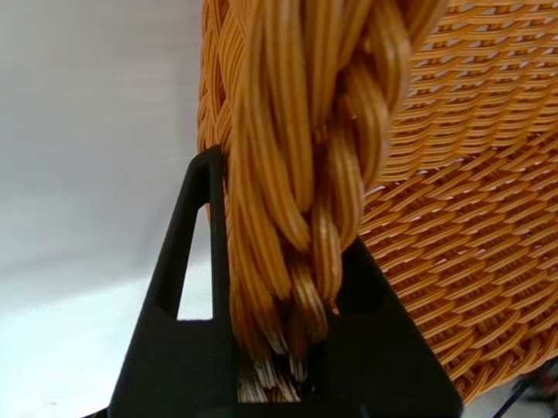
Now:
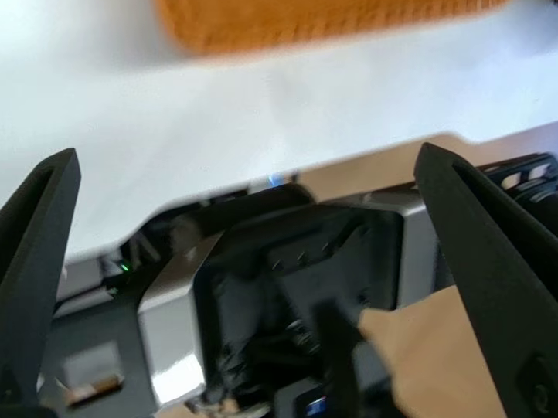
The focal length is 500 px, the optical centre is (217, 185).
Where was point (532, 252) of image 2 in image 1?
on the gripper
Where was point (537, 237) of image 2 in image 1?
on the gripper
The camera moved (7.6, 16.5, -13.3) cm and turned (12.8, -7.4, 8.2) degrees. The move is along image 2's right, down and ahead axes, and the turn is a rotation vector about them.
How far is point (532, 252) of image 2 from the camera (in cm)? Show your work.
In image 1: it moves with the camera, so can't triangulate
Estimated depth: about 9.1 cm
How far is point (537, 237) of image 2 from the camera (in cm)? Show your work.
In image 1: it moves with the camera, so can't triangulate
Estimated depth: about 9.1 cm
